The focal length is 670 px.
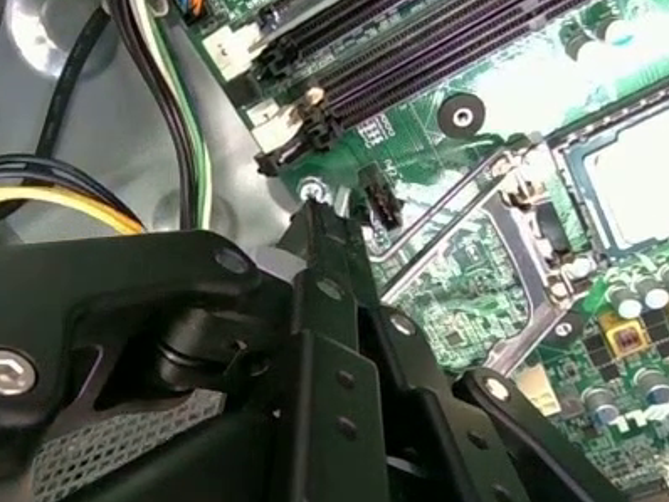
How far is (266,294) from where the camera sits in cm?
11.8

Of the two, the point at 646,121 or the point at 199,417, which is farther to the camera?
the point at 646,121

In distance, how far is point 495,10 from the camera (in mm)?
159

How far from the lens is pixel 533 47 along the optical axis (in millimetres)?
168

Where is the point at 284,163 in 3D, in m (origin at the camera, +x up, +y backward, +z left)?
(0.022, -0.167, 0.013)

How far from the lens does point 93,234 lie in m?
0.20

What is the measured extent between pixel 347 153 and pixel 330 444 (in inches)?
4.47

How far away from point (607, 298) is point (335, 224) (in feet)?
0.31

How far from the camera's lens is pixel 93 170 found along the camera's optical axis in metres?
0.19

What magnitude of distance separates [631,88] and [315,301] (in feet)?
0.35

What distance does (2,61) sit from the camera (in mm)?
178

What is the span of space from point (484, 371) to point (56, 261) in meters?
0.08

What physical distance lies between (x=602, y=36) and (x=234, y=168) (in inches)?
3.91

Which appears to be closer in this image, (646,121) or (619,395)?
(646,121)

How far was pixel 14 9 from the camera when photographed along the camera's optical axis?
171mm

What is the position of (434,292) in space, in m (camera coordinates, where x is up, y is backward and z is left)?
(-0.013, -0.202, -0.029)

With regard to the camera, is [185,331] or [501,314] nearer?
[185,331]

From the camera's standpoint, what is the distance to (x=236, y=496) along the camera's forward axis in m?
0.07

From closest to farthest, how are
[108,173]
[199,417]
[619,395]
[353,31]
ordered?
1. [199,417]
2. [353,31]
3. [108,173]
4. [619,395]

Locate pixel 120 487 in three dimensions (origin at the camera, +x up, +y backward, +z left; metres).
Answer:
(-0.025, -0.066, 0.022)

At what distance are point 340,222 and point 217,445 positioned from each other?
0.09 metres

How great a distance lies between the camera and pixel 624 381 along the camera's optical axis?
21.8 centimetres

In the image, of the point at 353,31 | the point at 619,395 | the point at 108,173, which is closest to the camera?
the point at 353,31
